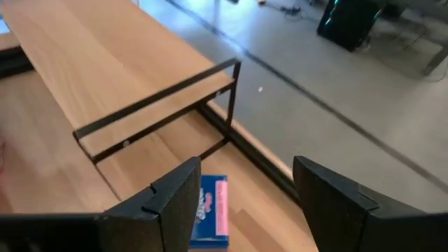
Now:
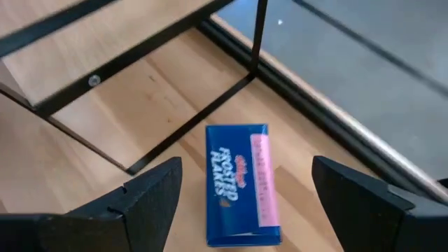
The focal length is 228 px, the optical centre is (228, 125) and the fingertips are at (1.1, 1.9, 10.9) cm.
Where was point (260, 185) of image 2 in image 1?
[219, 211]
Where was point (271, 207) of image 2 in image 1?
[224, 224]
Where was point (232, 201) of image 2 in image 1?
[201, 220]
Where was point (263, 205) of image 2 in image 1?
[219, 223]
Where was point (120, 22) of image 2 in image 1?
[145, 111]
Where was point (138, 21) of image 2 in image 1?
[157, 110]
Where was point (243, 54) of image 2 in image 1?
[220, 124]
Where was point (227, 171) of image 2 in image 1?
[200, 202]
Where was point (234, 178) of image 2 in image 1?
[203, 206]
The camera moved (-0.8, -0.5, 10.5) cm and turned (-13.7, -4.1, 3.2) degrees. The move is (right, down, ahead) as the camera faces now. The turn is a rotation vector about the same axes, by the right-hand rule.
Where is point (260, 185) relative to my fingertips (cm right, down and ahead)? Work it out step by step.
Same point in image 1: (219, 211)
Lens distortion: small
With the camera's turn undone = (219, 211) rotated by (13.7, 4.1, -3.2) degrees = (239, 153)
Parallax in y = 153 - 185 = -32 px
Pixels from centre = 153 - 125 = 28 px
Depth = (focal length * move down - pixels from centre * move ahead) / parallax = (228 * (-0.5) - 28 * 10.5) / (-32) = (-114 - 294) / (-32) = -408 / (-32) = 12.8 cm
Right of the camera = (x - centre x) * depth / focal length = (260 - 228) * 12.8 / 228 = 1.8 cm
Down from the camera = (y - centre y) * depth / focal length = (185 - 125) * 12.8 / 228 = 3.4 cm
From the fingertips = (right, down, depth) - fingertips = (1.8, 3.4, 12.8) - (1.1, 1.9, 10.9) = (0.7, 1.5, 1.9) cm
If I closed now, would that point be between the fingertips? no
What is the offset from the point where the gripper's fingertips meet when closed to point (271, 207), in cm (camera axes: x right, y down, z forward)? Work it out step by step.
Same point in image 1: (224, 224)
Lens distortion: small
With the camera's turn undone = (224, 224) rotated by (13.7, 4.1, -3.2) degrees = (244, 164)
Parallax in y = 164 - 207 = -43 px
Pixels from centre = 164 - 125 = 39 px
Depth = (focal length * move down - pixels from centre * move ahead) / parallax = (228 * (-0.5) - 39 * 10.5) / (-43) = (-114 - 409.5) / (-43) = -523.5 / (-43) = 12.2 cm
Right of the camera = (x - centre x) * depth / focal length = (271 - 228) * 12.2 / 228 = 2.3 cm
Down from the camera = (y - centre y) * depth / focal length = (207 - 125) * 12.2 / 228 = 4.4 cm
From the fingertips = (right, down, depth) - fingertips = (2.3, 4.4, 12.2) - (1.1, 1.9, 10.9) = (1.2, 2.5, 1.3) cm
If I closed now, would that point be between the fingertips? no
